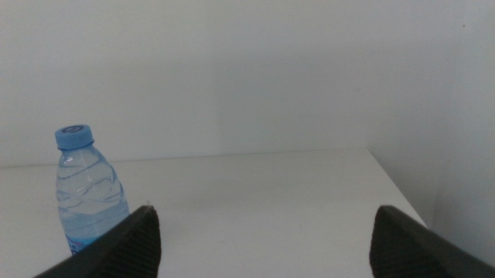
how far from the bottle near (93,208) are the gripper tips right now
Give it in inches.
10.7 inches
